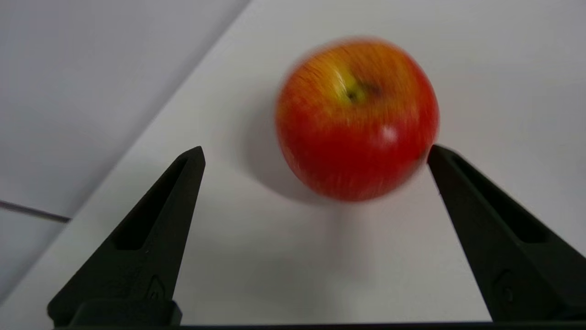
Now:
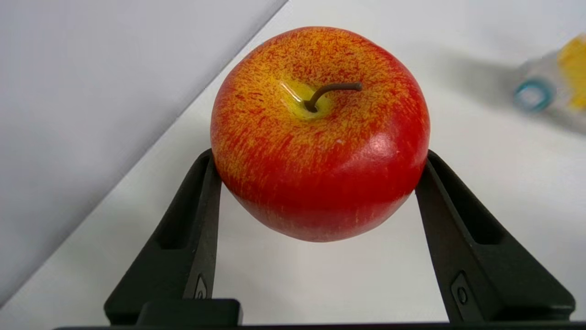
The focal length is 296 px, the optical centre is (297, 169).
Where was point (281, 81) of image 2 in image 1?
moved
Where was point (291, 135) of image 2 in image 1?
moved
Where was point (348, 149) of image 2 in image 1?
moved
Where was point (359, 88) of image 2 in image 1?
moved
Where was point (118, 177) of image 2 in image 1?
[169, 101]
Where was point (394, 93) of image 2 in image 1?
moved
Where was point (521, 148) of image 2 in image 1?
out of view
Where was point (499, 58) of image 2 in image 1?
out of view
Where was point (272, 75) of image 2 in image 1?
moved
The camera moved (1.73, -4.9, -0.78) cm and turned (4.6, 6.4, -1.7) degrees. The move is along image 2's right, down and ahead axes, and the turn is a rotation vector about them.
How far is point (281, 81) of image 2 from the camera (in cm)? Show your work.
In image 1: it moved, so can't triangulate
Depth by eye ≈ 10.1 cm
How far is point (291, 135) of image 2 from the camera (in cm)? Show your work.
In image 1: it moved, so can't triangulate
Depth by eye ≈ 8.8 cm
